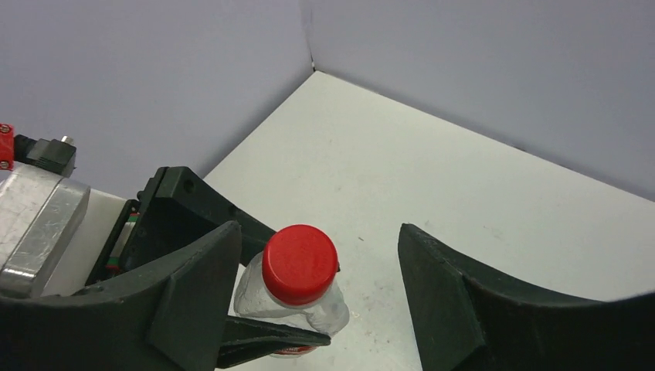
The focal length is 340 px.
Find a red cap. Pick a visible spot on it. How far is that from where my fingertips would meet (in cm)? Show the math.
Where the fingertips would meet: at (318, 226), depth: about 14.9 cm
Red cap: at (301, 262), depth: about 13.5 cm
Ahead = object depth - fingertip depth = 13.5 - 14.9 = -1.4 cm
Right of the fingertips: about -0.6 cm
Down from the fingertips: about 1.3 cm
Straight-line distance = sqrt(ahead^2 + right^2 + down^2) = sqrt((-1.4)^2 + (-0.6)^2 + 1.3^2) = 2.0 cm
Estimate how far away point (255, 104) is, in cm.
83.0
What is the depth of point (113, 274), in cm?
15.9
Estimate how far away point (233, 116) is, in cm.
79.2
